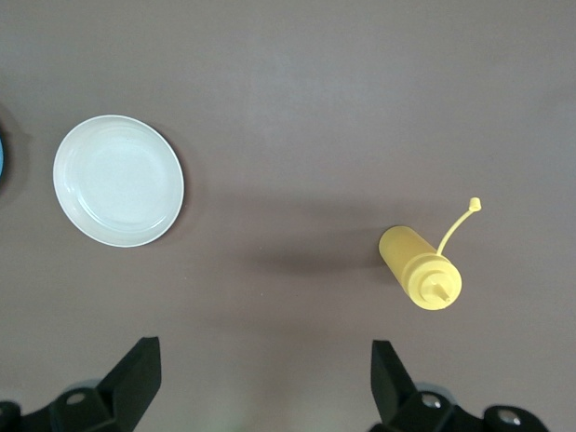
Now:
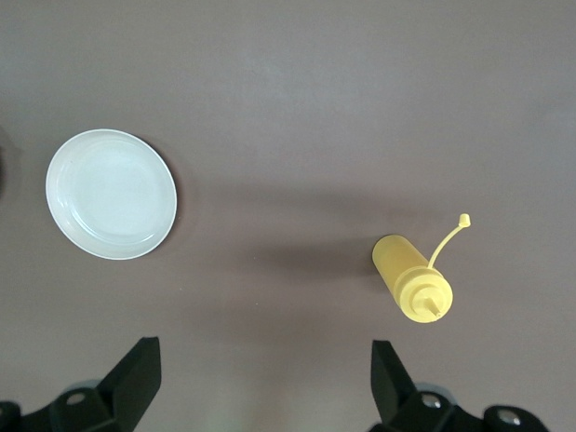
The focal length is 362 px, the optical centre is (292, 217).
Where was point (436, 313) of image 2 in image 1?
[446, 298]
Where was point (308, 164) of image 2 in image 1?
[315, 153]
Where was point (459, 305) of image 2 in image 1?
[464, 299]
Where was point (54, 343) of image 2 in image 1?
[58, 329]
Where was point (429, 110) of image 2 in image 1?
[438, 101]
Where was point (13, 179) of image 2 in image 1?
[21, 164]
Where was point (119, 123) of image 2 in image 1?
[127, 109]
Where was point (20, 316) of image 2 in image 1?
[25, 302]
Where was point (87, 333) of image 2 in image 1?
[91, 321]
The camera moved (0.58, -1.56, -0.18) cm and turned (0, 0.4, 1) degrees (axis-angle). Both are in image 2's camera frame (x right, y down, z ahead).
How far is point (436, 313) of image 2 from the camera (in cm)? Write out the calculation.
Same point in image 1: (446, 298)
Lens distortion: small
Corrected for the turn = (446, 298) rotated by (0, -0.4, -1) degrees = (444, 295)
Shift in y = 295 - 313 = -18 px
Pixels from centre = 295 - 217 = 78 px
Depth = (focal length * move down - pixels from centre * move ahead) / shift = (362 * (-1.56) - 78 * (-0.18)) / (-18) = (-564.72 - (-14.04)) / (-18) = -550.68 / (-18) = 30.6 cm
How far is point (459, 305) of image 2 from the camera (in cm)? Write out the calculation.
Same point in image 1: (464, 299)
Lens distortion: small
Corrected for the turn = (464, 299) rotated by (0, -0.4, -1) degrees = (462, 296)
Shift in y = 296 - 305 = -9 px, too small to triangulate
Depth by eye: about 58.2 cm
